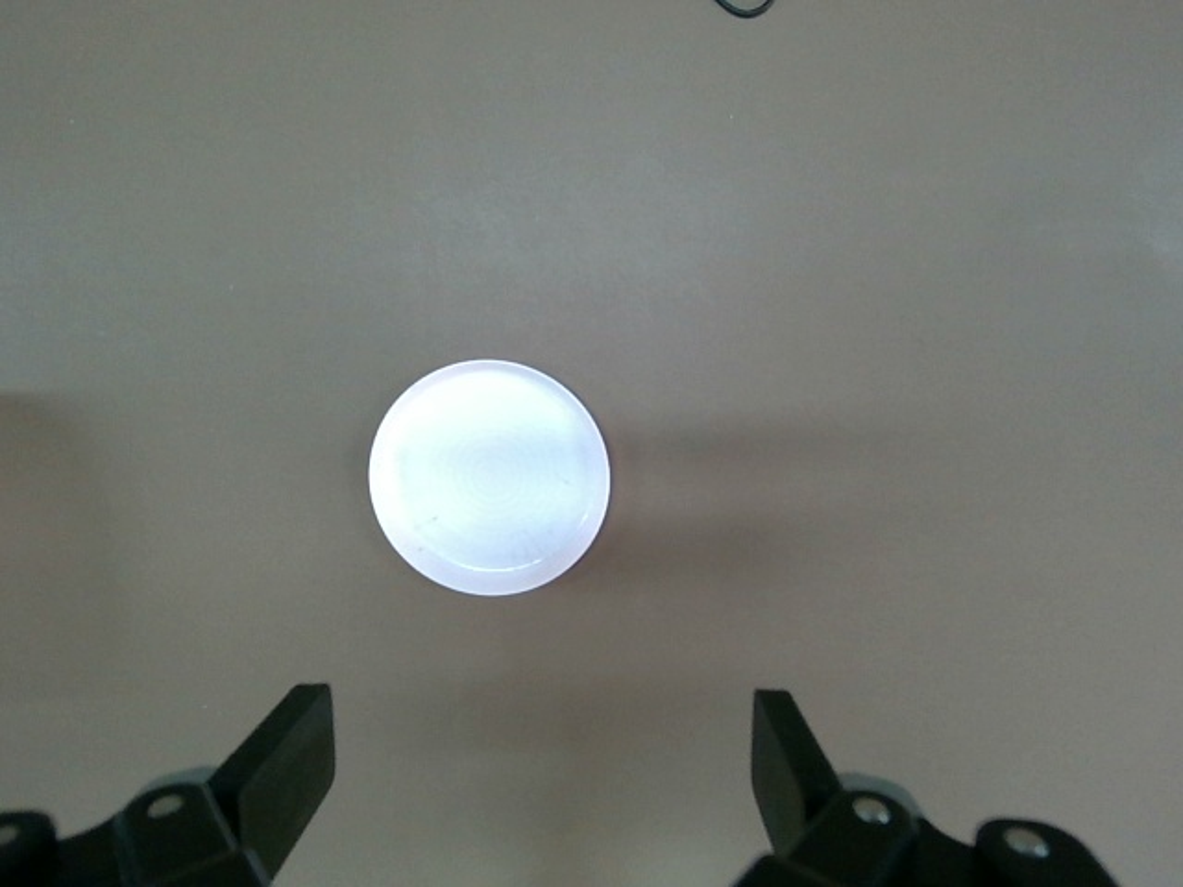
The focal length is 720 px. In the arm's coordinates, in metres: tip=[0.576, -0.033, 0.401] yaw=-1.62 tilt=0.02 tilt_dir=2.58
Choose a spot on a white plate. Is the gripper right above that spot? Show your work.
White plate: at (490, 481)
Spot straight below the gripper: (583, 454)
Offset right in the image ≈ -0.072 m
Offset up in the image ≈ -0.021 m
Image right, in the arm's axes = (cos(yaw), sin(yaw)) = (cos(-1.62), sin(-1.62)) = (-0.049, -0.999)
Image up, in the arm's axes = (-sin(yaw), cos(yaw)) = (0.999, -0.049)
Move = offset right * image right + offset up * image up = -0.072 * (-0.049, -0.999) + (-0.021) * (0.999, -0.049) = (-0.017, 0.073) m
Goal = tip + move = (0.576, -0.033) + (-0.017, 0.073) = (0.559, 0.040) m
Length of the move = sqrt((-0.017)^2 + 0.073^2) = 0.075 m
Lined up (within 0.02 m)? 0.075 >= 0.02, so no
